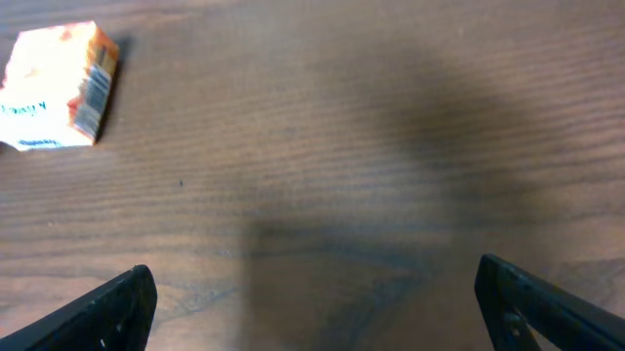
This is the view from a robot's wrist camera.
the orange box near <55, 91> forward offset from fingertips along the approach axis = 9.8 centimeters
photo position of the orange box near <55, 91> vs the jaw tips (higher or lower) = Higher
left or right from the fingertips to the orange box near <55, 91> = Left
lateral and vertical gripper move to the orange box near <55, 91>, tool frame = 13.7 centimeters to the left, 4.2 centimeters up
